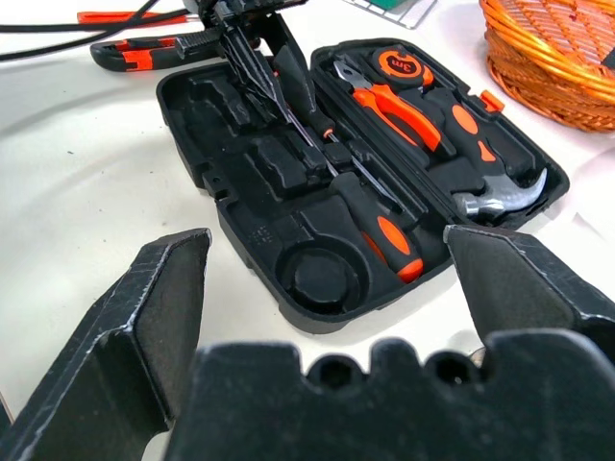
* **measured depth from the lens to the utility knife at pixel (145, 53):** 329 mm
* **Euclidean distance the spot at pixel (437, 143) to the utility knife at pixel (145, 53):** 263 mm
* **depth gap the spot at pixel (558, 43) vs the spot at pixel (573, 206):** 156 mm
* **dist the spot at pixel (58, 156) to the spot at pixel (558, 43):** 589 mm
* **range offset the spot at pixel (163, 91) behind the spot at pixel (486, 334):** 197 mm
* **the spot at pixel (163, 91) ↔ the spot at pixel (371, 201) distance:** 176 mm
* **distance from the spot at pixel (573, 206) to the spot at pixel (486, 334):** 321 mm
